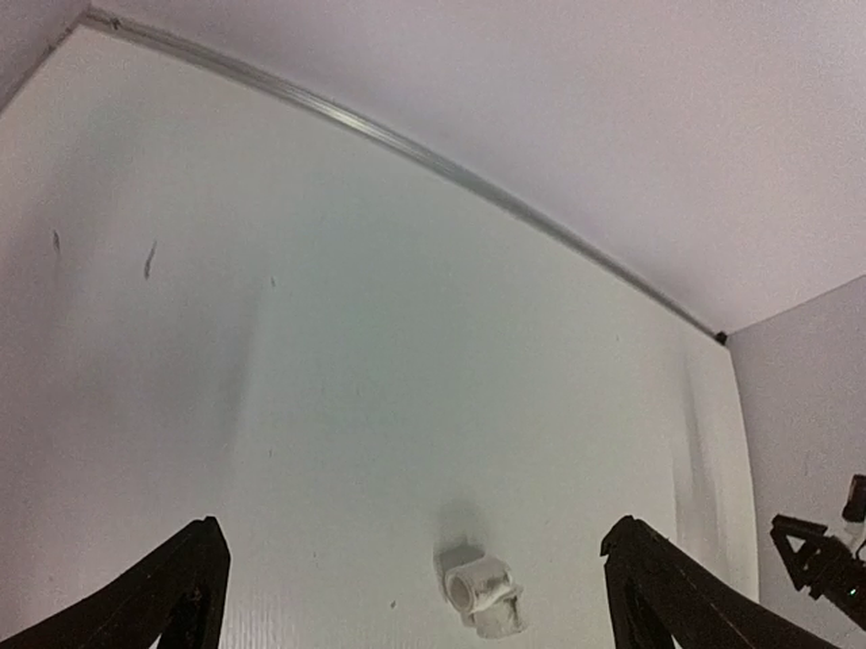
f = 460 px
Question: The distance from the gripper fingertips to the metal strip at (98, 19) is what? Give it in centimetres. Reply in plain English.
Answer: The metal strip at (98, 19) is 43.0 centimetres away.

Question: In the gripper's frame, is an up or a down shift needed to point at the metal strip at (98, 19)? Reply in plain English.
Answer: Shift up.

